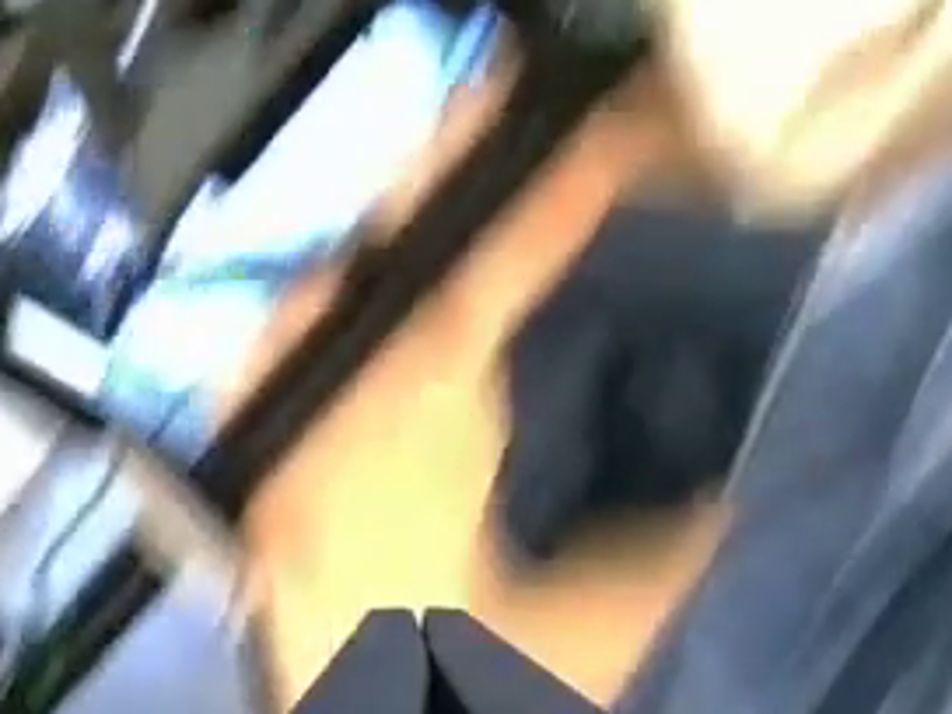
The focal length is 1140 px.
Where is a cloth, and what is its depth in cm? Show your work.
Position in the image: (638, 351)
Edges: (562, 545), (698, 211)
Size in pixels = √((698 − 562)² + (545 − 211)²) = 361 px
Real size ≈ 15.4 cm
Distance = focal length × real size ÷ size in pixels = 1140 × 15.4 ÷ 361 = 48.6 cm
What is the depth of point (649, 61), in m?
0.662
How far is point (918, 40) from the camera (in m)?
0.445
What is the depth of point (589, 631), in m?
0.473
